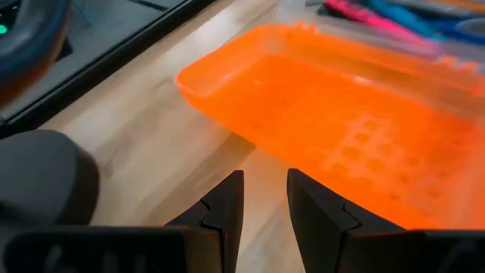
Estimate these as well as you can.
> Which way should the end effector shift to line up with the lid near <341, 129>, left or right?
right
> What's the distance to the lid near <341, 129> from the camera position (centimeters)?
20
